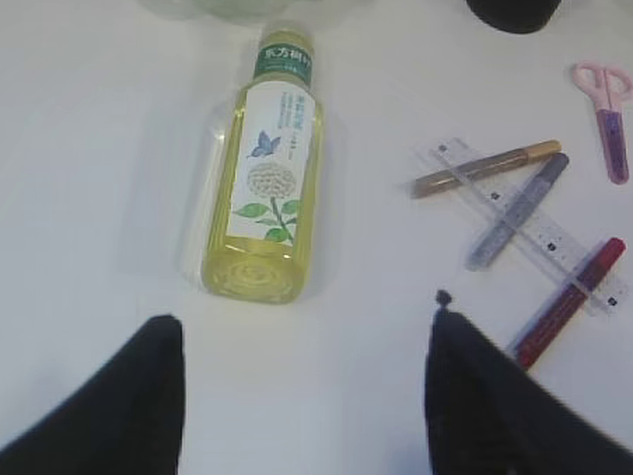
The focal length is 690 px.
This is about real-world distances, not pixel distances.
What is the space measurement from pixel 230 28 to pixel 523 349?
31.5cm

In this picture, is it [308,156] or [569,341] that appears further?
[569,341]

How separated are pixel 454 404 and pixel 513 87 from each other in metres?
0.498

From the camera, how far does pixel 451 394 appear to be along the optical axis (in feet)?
0.347

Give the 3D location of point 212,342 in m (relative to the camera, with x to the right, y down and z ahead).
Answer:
(-0.060, 0.060, 0.402)

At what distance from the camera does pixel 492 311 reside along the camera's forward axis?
45.2 cm

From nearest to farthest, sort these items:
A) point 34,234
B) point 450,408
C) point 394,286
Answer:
point 450,408 < point 34,234 < point 394,286

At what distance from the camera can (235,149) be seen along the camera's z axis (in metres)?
0.404

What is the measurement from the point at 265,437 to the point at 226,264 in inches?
3.76

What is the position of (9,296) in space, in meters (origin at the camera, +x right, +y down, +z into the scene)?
(-0.174, 0.033, 0.389)

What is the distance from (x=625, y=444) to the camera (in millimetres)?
427

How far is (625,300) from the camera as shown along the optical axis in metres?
0.462

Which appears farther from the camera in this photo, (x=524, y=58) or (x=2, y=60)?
(x=524, y=58)

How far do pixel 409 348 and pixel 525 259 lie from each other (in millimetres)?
112

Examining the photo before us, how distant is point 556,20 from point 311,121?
0.314 m

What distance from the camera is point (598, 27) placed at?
621 mm

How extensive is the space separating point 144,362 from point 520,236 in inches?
16.23

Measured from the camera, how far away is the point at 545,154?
518 millimetres

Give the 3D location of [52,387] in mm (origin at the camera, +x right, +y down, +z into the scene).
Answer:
(-140, 79, 371)

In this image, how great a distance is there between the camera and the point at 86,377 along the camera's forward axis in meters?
0.378

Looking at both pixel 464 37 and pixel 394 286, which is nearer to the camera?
pixel 394 286

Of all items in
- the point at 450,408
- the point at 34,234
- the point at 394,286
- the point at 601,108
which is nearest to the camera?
the point at 450,408

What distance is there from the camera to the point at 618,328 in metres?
0.466
